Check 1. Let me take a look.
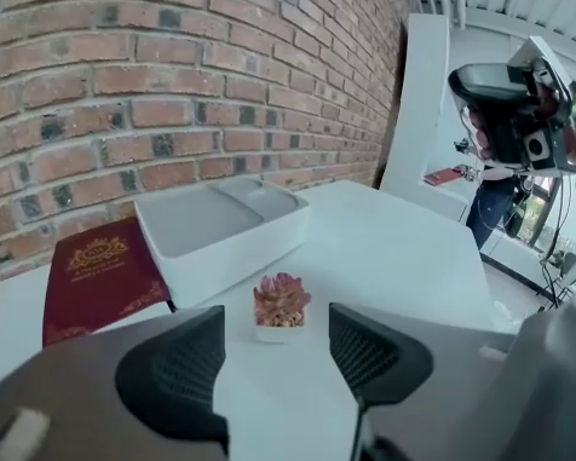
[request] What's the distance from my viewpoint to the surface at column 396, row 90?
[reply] 38.7 inches
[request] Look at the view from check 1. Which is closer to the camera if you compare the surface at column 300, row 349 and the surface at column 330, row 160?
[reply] The surface at column 300, row 349
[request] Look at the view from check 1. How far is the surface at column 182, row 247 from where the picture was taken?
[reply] 7.1 inches
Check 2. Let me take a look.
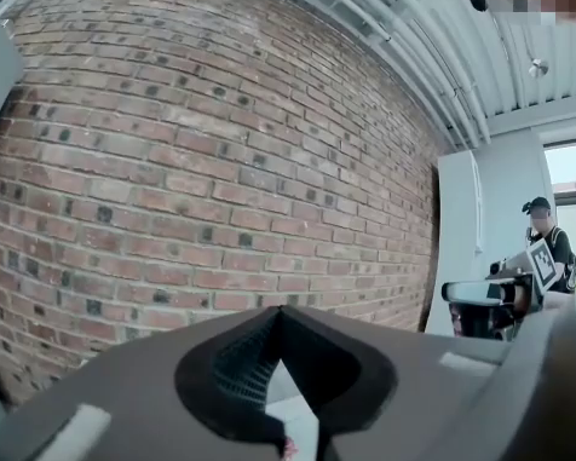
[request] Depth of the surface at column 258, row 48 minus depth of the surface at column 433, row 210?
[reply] -27.6 inches
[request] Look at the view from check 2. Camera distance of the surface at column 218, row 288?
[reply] 18.0 inches
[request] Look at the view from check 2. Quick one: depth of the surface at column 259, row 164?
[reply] 19.9 inches
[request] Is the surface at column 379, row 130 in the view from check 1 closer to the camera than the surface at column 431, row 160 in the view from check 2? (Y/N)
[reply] Y
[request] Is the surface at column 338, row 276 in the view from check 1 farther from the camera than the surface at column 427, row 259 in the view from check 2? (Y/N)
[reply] N
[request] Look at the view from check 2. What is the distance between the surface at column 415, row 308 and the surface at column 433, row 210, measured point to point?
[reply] 28.8 inches
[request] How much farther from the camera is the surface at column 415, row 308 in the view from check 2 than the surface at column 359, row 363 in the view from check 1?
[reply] 39.0 inches
